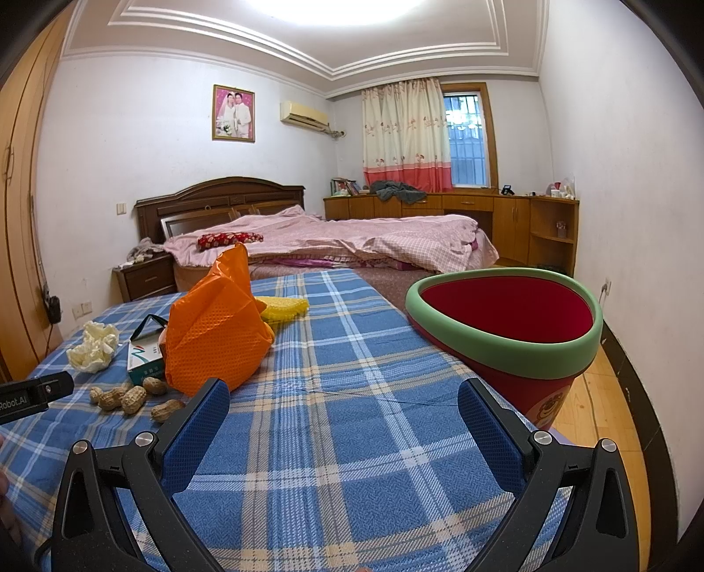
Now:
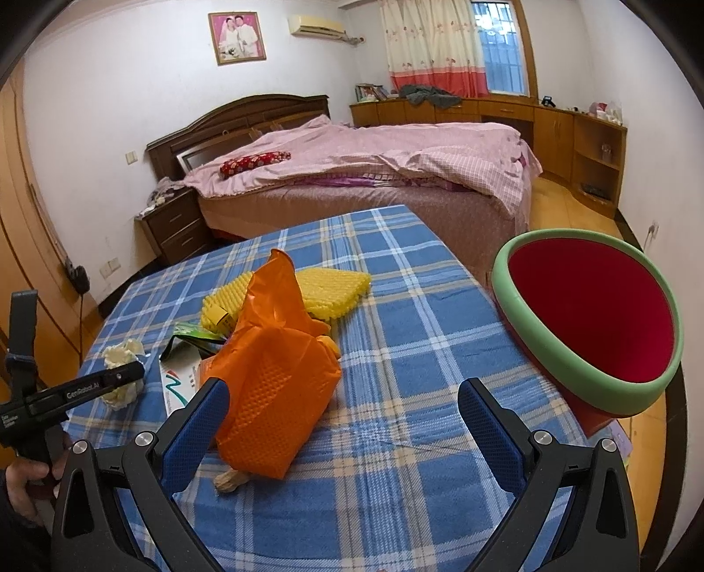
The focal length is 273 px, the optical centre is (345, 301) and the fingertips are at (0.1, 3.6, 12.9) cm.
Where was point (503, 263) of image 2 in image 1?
[415, 290]
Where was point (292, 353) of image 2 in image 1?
[236, 301]
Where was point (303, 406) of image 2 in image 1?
[236, 350]
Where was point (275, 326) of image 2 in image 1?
[228, 279]
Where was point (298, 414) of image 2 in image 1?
[232, 355]
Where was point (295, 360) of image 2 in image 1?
[238, 307]
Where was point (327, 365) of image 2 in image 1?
[260, 329]
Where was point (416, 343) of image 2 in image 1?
[336, 338]
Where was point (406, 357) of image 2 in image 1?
[327, 345]
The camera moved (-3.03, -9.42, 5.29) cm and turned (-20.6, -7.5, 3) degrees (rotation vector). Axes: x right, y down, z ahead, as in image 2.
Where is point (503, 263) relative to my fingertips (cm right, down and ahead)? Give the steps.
In image 1: (415, 290)
Lens distortion: significant, but it mostly cancels in the depth
Without the rotation = (415, 290) rotated by (20.6, 7.5, -3) degrees = (460, 177)
Parallax in y = 177 - 263 = -86 px
Pixels from centre = 177 - 301 = -124 px
Depth = (focal length × move down - pixels from centre × move ahead) / parallax = (273 × (-9.42) - (-124) × 5.29) / (-86) = (-2571.66 - (-655.96)) / (-86) = -1915.7 / (-86) = 22.3 cm
Right of the camera ≈ 14.8 cm
Down from the camera ≈ -3.6 cm
Offset = (right, down, depth) - fingertips = (14.8, -3.6, 22.3) - (0.1, 3.6, 12.9) = (14.7, -7.2, 9.4) cm
Would the fingertips close on that exact spot? no
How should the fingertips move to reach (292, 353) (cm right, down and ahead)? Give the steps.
In image 1: (236, 301)
Lens distortion: small
Without the rotation = (236, 301) rotated by (20.6, 7.5, -3) degrees = (268, 206)
Parallax in y = 206 - 353 = -147 px
Pixels from centre = 206 - 301 = -95 px
Depth = (focal length × move down - pixels from centre × move ahead) / parallax = (273 × (-9.42) - (-95) × 5.29) / (-147) = (-2571.66 - (-502.55)) / (-147) = -2069.11 / (-147) = 14.1 cm
Right of the camera = (x - centre x) × depth / focal length = (292 - 345) × 14.1 / 273 = -2.7 cm
Down from the camera = (y - centre y) × depth / focal length = (353 - 301) × 14.1 / 273 = 2.7 cm
Offset = (right, down, depth) - fingertips = (-2.7, 2.7, 14.1) - (0.1, 3.6, 12.9) = (-2.8, -0.9, 1.2) cm
Would the fingertips close on that exact spot? maybe
